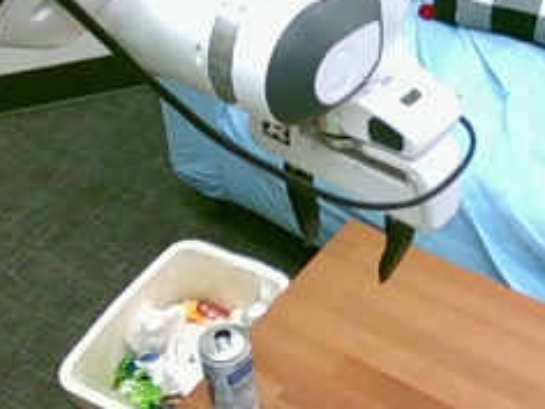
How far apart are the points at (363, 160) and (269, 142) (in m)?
0.106
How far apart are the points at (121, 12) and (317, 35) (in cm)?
18.2
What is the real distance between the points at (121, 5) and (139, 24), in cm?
20.9
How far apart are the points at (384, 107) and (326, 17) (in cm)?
12.5
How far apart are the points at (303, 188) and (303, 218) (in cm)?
3.7
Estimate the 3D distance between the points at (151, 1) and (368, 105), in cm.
17.2
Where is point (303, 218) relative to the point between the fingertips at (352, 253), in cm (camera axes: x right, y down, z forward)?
-4.5, -3.2, -0.4
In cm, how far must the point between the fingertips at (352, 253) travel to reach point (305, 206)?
6.2
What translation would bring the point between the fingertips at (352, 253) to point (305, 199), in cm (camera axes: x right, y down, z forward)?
-4.2, -4.7, -2.4
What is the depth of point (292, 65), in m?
0.557
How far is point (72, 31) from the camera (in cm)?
38.5
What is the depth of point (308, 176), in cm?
80.5
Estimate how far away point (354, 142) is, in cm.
72.9
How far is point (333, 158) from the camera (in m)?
0.753
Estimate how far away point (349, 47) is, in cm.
57.6
